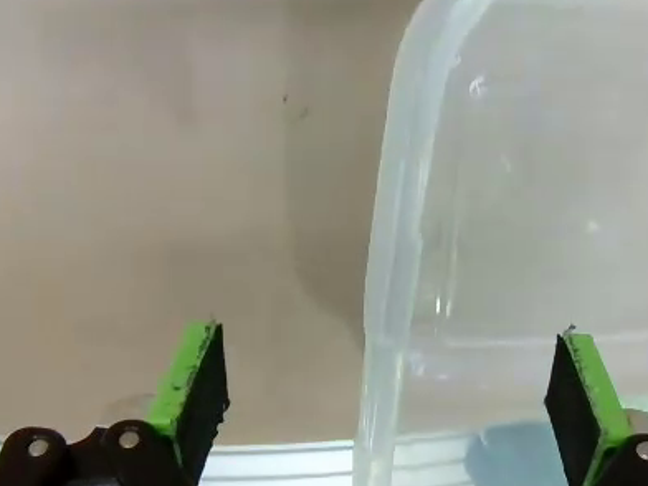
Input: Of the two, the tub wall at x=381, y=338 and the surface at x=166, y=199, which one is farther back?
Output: The tub wall at x=381, y=338.
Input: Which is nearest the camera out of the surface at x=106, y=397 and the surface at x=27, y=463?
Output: The surface at x=27, y=463.
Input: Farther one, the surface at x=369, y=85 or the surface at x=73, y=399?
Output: The surface at x=73, y=399.
